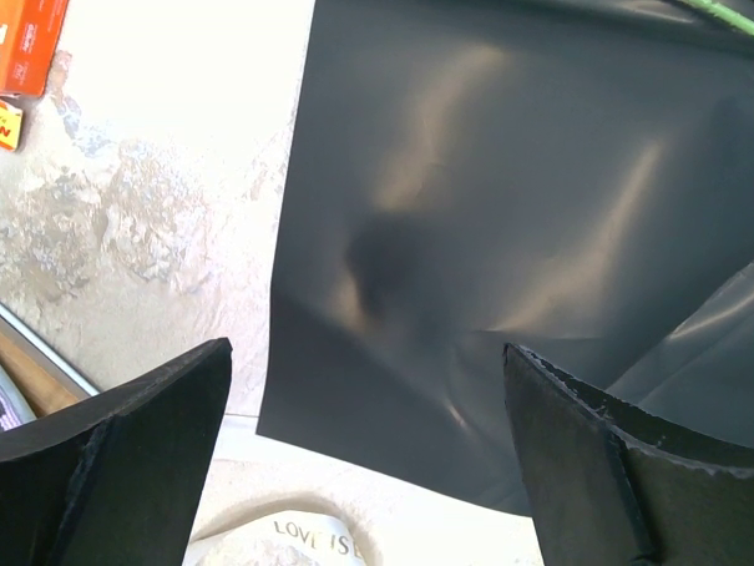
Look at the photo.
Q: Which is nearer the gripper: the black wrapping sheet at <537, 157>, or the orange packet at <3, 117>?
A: The black wrapping sheet
